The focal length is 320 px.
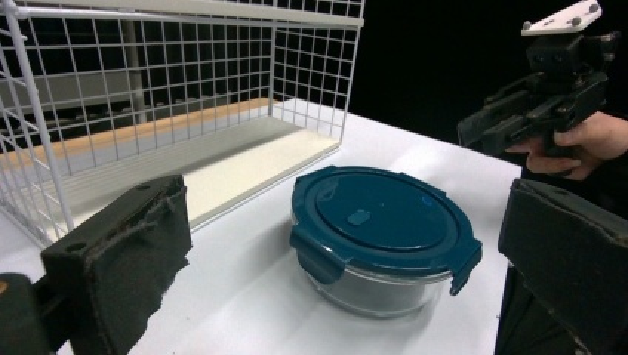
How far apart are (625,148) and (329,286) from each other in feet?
1.127

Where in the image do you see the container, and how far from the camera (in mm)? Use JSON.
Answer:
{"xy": [381, 222], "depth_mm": 247}

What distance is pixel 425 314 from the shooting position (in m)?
0.260

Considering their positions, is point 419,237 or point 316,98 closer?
point 419,237

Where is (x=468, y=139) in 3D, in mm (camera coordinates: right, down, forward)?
(157, -39, 326)

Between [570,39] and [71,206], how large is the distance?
0.491 metres

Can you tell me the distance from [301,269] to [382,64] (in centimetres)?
72.4

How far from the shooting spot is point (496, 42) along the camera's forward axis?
705mm

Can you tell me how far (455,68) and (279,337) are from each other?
0.751 metres

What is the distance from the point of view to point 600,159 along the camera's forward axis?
0.349m

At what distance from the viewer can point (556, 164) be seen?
0.348 metres

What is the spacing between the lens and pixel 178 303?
239 mm

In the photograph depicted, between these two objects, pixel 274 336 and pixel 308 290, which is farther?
pixel 308 290

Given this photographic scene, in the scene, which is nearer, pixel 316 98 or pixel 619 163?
pixel 619 163

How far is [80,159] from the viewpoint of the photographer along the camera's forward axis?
39.0 cm

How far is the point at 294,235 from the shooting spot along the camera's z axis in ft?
0.758

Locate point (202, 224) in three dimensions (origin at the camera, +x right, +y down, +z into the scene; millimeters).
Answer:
(-111, 46, 318)

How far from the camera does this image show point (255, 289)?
0.855ft
